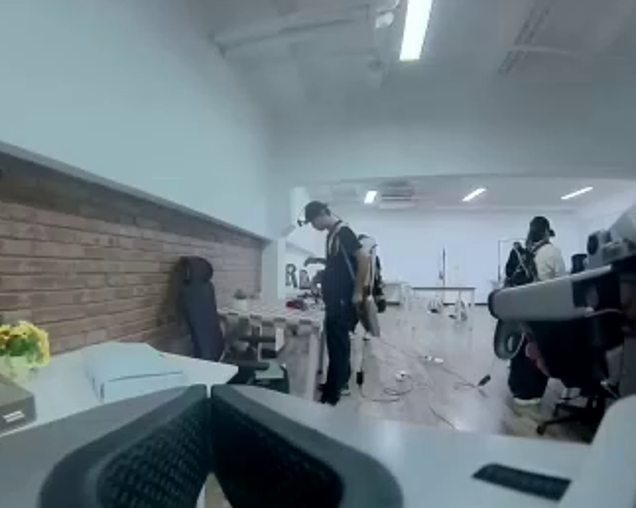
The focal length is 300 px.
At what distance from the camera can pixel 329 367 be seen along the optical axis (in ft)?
7.97

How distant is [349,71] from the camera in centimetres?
300.5

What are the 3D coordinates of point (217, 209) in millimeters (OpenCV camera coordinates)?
(-646, -295, 1856)

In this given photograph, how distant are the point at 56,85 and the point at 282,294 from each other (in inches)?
122.64

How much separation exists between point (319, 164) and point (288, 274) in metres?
1.42

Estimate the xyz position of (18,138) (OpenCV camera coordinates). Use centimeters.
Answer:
(-75.7, -31.4, 47.6)

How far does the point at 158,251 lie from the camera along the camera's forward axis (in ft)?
4.58

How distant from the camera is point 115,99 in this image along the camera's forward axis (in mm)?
854

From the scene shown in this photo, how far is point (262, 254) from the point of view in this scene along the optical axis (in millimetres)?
3436

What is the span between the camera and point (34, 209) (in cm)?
64.7

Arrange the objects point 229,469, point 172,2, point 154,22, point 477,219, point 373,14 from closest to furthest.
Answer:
1. point 229,469
2. point 154,22
3. point 172,2
4. point 373,14
5. point 477,219

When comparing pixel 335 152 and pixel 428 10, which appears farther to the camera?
pixel 335 152

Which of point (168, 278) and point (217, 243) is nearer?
point (168, 278)

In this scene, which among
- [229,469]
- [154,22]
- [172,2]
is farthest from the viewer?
[172,2]

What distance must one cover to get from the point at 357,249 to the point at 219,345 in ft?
4.48

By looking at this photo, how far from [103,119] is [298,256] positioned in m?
3.44

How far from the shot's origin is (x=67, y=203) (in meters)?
0.79

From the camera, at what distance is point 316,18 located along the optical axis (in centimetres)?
174.7

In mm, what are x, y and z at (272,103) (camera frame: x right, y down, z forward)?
(-448, -1784, 3275)

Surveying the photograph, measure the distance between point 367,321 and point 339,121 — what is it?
7.472 feet

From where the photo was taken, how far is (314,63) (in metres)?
2.80

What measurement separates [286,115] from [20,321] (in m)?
3.53

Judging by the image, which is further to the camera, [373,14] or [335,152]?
[335,152]
